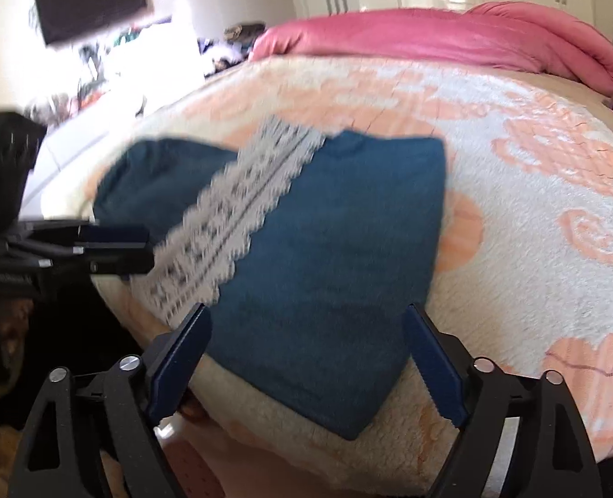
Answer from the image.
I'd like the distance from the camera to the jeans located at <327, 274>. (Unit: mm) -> 159 mm
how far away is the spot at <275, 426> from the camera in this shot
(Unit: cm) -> 12.6 cm
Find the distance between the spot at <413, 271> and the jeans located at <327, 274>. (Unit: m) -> 0.049 m
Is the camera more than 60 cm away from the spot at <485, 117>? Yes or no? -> no
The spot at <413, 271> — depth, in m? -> 0.147 m
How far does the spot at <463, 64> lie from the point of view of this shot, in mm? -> 584 mm
